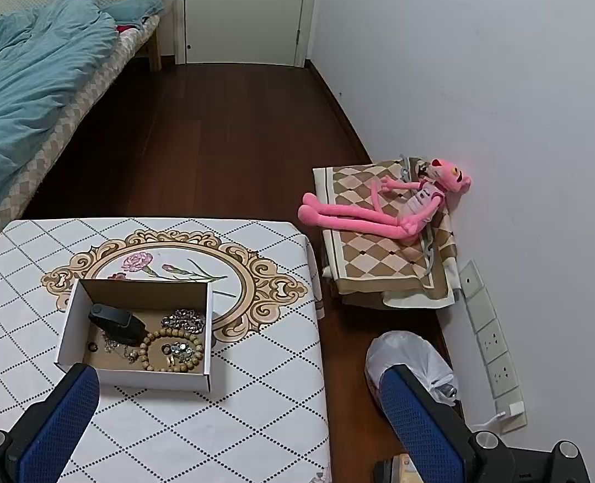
Depth-wise, of the wall sockets at pixel 490,336 and the point at 526,249, the nearer is the point at 526,249.
The distance between the lens and the pouch at pixel 116,323 is 359 mm.
In camera coordinates, the point at 136,349 has a depth of 386 mm.
